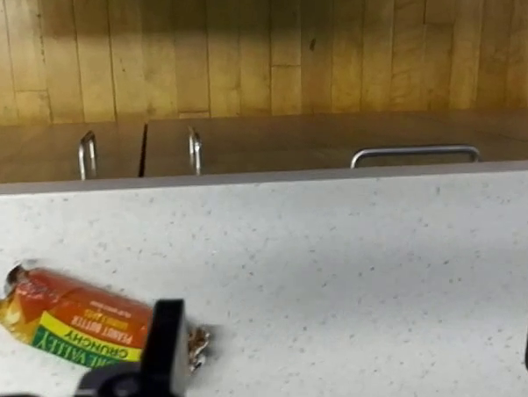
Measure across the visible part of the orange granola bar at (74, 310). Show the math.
Real size ≈ 4.2 cm
Edge pixels: (58, 356), (84, 284)
Apparent size = √((84 - 58)² + (356 - 284)²) = 77 px
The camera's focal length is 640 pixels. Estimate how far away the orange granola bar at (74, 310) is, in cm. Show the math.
Distance = focal length × real size / apparent size = 640 × 4.2 / 77 = 34.9 cm
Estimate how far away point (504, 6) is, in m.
1.225
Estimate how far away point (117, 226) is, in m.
0.366
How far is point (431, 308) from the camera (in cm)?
40.7
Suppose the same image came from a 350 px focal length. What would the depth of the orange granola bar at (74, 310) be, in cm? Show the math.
Distance = focal length × real size / apparent size = 350 × 4.2 / 77 = 19.1 cm
